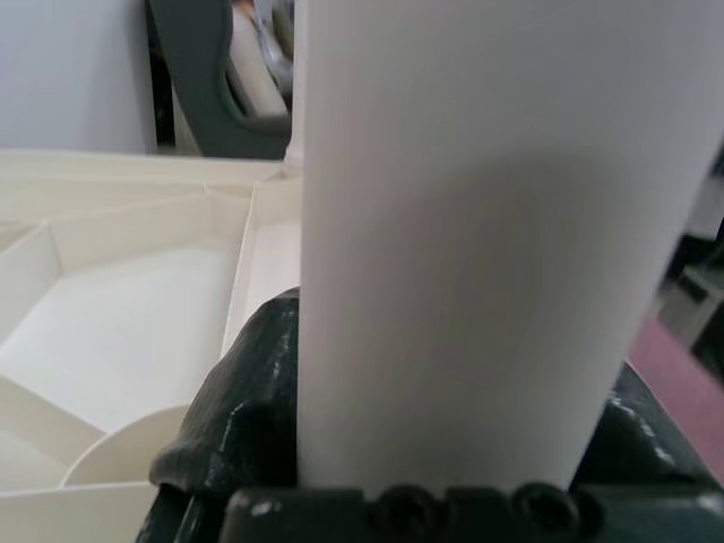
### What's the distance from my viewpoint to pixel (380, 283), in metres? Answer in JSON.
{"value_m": 0.062}

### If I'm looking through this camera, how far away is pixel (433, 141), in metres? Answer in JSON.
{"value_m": 0.053}

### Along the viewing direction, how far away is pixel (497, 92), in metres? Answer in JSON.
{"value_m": 0.050}

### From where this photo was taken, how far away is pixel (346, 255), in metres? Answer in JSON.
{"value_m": 0.063}

